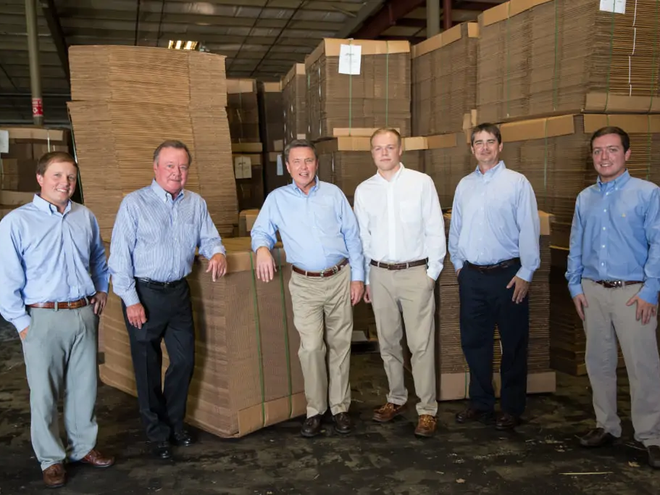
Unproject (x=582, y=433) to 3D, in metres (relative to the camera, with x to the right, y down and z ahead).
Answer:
(1.58, 1.16, 3.62)

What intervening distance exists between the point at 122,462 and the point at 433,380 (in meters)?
1.94

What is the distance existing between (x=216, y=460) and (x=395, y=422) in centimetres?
120

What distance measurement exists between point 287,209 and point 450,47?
2761mm

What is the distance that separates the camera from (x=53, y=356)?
122 inches

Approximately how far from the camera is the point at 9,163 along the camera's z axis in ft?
26.8

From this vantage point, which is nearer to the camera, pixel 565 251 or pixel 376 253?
pixel 376 253

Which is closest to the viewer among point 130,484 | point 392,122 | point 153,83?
point 130,484

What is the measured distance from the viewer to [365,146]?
5.49 meters

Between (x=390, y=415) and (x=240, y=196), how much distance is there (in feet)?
13.8

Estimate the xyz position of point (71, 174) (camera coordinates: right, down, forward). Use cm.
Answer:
(-137, -39, 313)

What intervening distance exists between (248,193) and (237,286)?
395 cm

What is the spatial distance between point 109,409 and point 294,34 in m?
8.24

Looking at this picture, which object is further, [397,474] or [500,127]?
[500,127]

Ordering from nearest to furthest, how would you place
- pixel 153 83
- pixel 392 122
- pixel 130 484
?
1. pixel 130 484
2. pixel 153 83
3. pixel 392 122

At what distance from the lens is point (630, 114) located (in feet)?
14.7

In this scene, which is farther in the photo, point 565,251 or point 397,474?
point 565,251

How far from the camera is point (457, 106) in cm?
539

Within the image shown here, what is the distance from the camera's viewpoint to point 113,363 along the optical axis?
484 centimetres

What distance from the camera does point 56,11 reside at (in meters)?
9.00

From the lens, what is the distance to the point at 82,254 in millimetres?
3192

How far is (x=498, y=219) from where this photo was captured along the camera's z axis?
3.54 meters

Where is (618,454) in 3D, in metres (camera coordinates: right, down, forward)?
(1.65, 1.18, 3.31)
